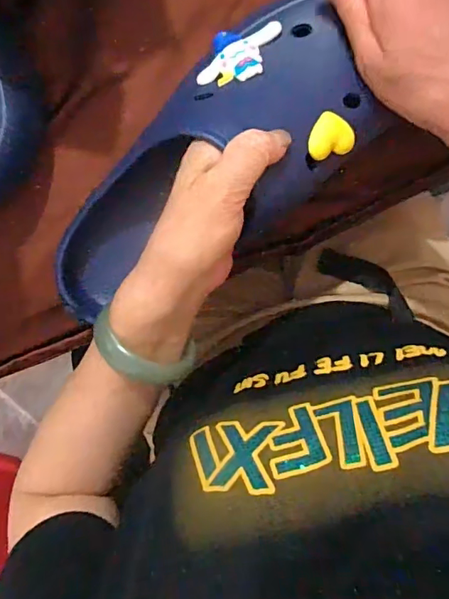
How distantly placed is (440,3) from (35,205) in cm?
29.7

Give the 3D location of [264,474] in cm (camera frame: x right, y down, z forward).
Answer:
(2.0, 8.9, 25.8)

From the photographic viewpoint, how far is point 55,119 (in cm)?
34.9

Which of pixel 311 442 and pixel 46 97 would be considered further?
pixel 46 97

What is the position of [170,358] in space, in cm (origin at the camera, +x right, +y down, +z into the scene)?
(-3.5, 3.7, 31.7)

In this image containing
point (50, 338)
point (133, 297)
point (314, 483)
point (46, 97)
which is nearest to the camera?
point (314, 483)

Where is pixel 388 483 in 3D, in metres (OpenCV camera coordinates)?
(0.077, 0.087, 0.243)

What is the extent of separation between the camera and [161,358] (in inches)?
12.30

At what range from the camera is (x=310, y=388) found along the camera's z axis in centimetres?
31.0

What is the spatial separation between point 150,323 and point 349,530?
0.469 ft

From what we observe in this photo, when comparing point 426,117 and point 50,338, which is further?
point 50,338

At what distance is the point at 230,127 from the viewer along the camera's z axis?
27.9 cm

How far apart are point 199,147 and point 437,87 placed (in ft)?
0.44

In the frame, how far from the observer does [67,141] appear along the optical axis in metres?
0.36

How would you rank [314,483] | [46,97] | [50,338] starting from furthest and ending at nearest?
[50,338]
[46,97]
[314,483]

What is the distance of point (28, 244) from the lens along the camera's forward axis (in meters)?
0.38

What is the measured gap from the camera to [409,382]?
11.14 inches

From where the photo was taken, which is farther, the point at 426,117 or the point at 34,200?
the point at 34,200

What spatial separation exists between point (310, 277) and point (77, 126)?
0.27 m

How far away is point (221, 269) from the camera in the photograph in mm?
295

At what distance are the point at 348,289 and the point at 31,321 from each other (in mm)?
290

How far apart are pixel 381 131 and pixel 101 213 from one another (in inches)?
7.80

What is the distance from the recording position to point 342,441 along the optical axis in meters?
0.26
